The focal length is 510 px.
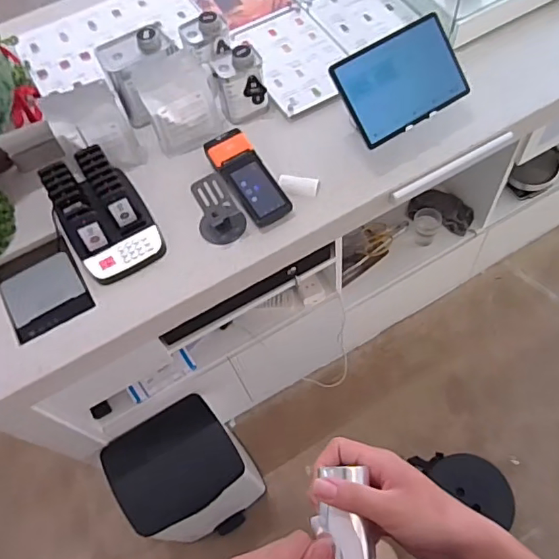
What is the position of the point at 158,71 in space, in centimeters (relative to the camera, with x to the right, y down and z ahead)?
(-21.0, -36.4, 95.2)

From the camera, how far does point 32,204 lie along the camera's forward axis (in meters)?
1.02

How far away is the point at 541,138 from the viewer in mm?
1109

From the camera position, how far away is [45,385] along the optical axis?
0.89m

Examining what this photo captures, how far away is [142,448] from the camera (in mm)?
1153

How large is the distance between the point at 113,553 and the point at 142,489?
0.34 metres

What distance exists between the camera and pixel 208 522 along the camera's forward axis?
1.33 meters

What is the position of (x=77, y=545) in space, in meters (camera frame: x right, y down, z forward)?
(-0.536, 0.717, 1.349)

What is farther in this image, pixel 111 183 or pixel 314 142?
pixel 314 142

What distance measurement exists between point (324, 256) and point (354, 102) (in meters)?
0.30

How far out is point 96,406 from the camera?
111.1cm

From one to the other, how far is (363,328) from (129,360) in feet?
2.22

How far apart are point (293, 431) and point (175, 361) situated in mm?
509

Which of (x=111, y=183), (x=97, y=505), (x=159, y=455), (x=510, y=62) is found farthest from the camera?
(x=97, y=505)

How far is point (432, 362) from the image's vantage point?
1484mm

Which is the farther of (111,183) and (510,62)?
(510,62)

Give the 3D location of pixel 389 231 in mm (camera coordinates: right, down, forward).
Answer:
(305, -126, 1379)

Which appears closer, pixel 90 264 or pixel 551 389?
pixel 90 264

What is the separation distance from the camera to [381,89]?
92.9 centimetres

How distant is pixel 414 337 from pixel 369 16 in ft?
2.87

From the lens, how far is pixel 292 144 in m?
1.04

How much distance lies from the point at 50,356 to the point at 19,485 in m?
0.80

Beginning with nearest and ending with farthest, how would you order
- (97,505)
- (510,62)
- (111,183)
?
1. (111,183)
2. (510,62)
3. (97,505)
